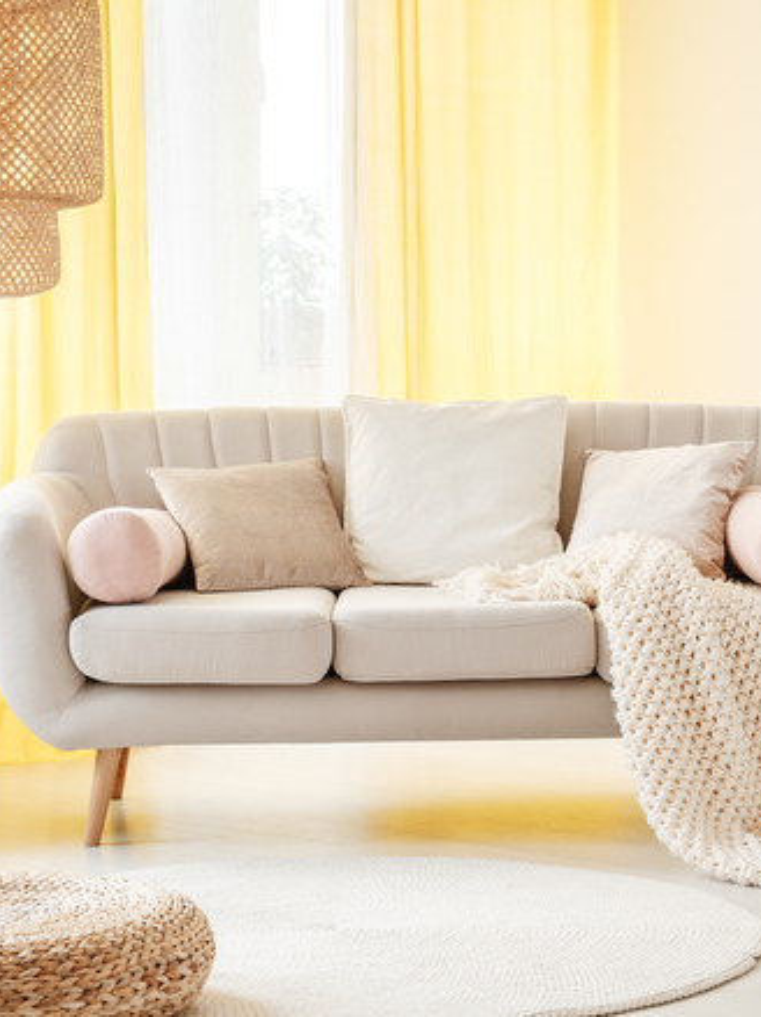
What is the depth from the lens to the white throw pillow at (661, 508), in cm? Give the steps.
Edges: (580, 483), (744, 483)
Real size parallel to the image plane ≈ 32.1 cm
Size in the image = 744 - 580 = 164 px
Focal length ≈ 1980 px
Depth = focal length · real size / size in the image = 1980 · 32.1 / 164 = 387.5 cm
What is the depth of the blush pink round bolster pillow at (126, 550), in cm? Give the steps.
Edges: (66, 555), (187, 555)
Real size parallel to the image plane ≈ 21.0 cm
Size in the image = 187 - 66 = 121 px
Depth = focal length · real size / size in the image = 1980 · 21.0 / 121 = 343.6 cm
